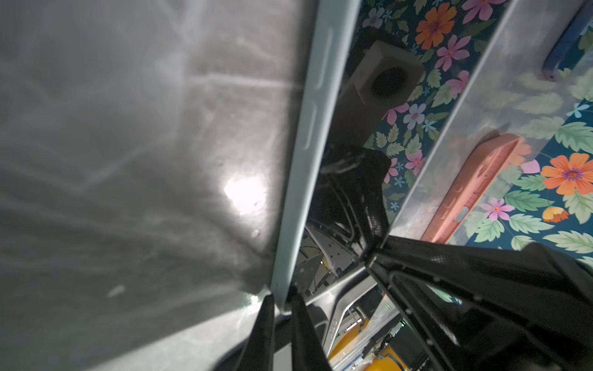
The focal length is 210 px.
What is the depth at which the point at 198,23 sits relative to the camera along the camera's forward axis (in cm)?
3.7

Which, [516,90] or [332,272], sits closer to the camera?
[332,272]

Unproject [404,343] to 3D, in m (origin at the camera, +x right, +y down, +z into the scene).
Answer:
(0.259, 0.313, 0.443)

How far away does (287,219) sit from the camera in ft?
0.241

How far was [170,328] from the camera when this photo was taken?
0.073m

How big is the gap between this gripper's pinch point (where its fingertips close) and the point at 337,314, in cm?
9.6

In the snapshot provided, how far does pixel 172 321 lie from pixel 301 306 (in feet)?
0.154

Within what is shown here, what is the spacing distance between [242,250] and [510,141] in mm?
241

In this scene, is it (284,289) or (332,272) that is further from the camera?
(332,272)

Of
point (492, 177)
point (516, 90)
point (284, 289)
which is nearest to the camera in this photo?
point (284, 289)

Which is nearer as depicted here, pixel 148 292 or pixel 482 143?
pixel 148 292

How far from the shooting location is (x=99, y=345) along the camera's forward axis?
0.197 ft

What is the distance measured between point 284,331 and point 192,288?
73mm

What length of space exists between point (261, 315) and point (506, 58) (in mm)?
179

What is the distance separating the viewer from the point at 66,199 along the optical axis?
0.127 feet

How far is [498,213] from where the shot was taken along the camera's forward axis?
0.558 meters

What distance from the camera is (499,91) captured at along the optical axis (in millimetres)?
135

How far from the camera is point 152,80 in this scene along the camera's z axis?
37 millimetres

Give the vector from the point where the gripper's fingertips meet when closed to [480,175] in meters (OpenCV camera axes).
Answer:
(0.205, -0.063, 0.120)

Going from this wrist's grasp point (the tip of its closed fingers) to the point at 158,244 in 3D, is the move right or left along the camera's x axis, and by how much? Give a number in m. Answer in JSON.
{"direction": "left", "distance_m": 0.032}

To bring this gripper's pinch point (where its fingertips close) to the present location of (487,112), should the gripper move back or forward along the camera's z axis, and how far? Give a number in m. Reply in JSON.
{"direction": "forward", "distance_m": 0.048}

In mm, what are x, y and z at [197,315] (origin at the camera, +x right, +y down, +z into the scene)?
(-33, 46, 78)

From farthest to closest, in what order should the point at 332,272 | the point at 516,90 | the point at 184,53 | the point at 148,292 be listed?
the point at 516,90
the point at 332,272
the point at 148,292
the point at 184,53

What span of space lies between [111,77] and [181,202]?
27 millimetres

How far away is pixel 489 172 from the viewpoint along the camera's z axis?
216 millimetres

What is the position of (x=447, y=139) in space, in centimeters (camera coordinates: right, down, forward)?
(10.1, -2.8, 12.7)

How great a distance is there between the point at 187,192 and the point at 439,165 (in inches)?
6.30
